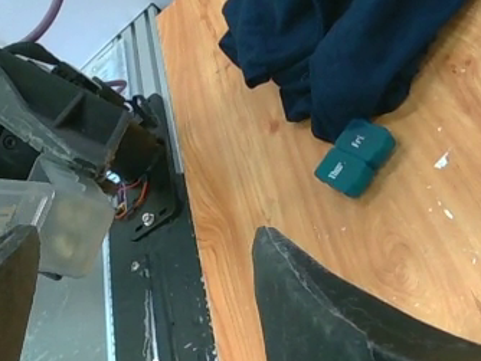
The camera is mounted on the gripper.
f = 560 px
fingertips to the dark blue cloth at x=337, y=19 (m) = 0.37
